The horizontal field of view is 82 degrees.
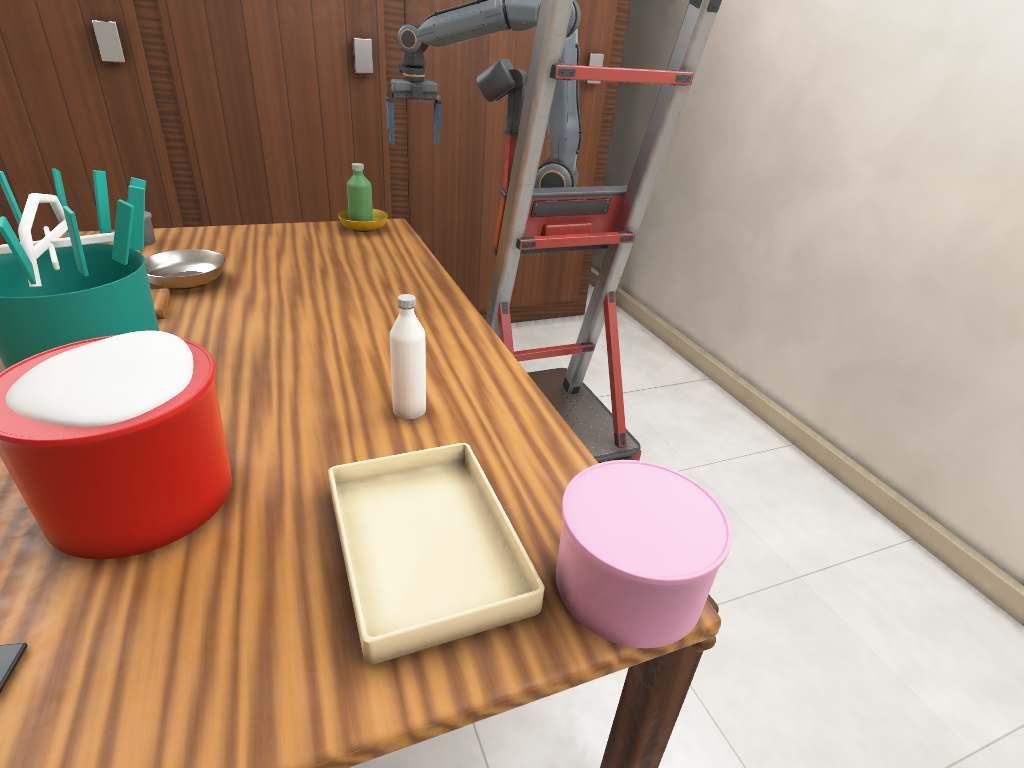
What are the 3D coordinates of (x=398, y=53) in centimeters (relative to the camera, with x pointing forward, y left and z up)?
(236.7, 45.8, 133.3)

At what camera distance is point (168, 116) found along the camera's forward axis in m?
2.192

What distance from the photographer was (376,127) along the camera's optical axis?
2467 millimetres

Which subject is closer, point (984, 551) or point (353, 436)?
point (353, 436)

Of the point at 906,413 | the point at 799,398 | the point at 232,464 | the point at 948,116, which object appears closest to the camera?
the point at 232,464

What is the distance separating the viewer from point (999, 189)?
1662 mm

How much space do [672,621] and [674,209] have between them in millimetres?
2617

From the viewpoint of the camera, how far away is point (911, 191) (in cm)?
188.8

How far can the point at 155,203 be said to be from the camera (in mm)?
2310

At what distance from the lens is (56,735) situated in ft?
2.068

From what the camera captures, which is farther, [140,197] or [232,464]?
[140,197]

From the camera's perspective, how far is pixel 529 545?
0.907 metres

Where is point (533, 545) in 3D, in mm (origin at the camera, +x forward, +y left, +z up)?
(908, -33, -250)

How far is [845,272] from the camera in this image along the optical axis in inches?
84.48

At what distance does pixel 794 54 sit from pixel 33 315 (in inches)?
99.13

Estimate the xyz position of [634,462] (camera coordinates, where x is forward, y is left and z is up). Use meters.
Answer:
(0.877, -0.183, -0.117)

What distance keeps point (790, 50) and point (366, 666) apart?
2.532 metres

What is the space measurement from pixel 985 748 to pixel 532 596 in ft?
4.649

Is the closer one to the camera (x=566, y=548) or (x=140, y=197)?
(x=566, y=548)

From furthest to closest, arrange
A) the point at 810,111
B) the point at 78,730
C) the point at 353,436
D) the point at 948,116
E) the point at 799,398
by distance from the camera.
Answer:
the point at 799,398 → the point at 810,111 → the point at 948,116 → the point at 353,436 → the point at 78,730

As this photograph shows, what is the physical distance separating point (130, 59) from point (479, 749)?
2452mm

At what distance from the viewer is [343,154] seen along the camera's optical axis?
8.113 feet

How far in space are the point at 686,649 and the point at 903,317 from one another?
1.619m
